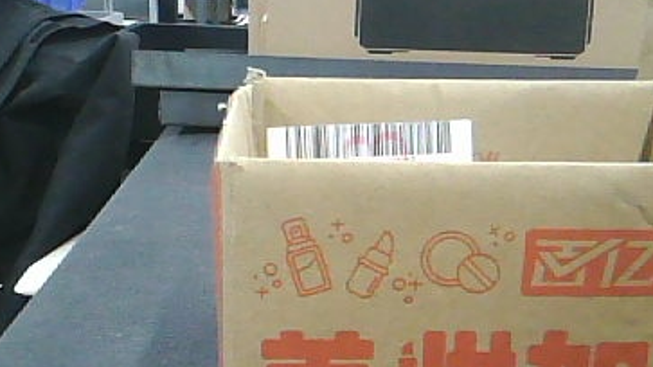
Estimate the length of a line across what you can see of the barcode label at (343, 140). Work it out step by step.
Real size ~ 9.9 cm
Edges: (267, 140), (472, 140)
Size in the image = 472 - 267 = 205 px
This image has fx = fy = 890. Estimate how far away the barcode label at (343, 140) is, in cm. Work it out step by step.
Distance from the camera = focal length * real size / size in the image = 890 * 9.9 / 205 = 43.0 cm
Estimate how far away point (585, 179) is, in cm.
28.3
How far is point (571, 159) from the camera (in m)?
0.437
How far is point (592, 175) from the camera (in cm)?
28.3
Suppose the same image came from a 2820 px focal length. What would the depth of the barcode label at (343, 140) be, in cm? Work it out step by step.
Distance from the camera = focal length * real size / size in the image = 2820 * 9.9 / 205 = 136.2 cm
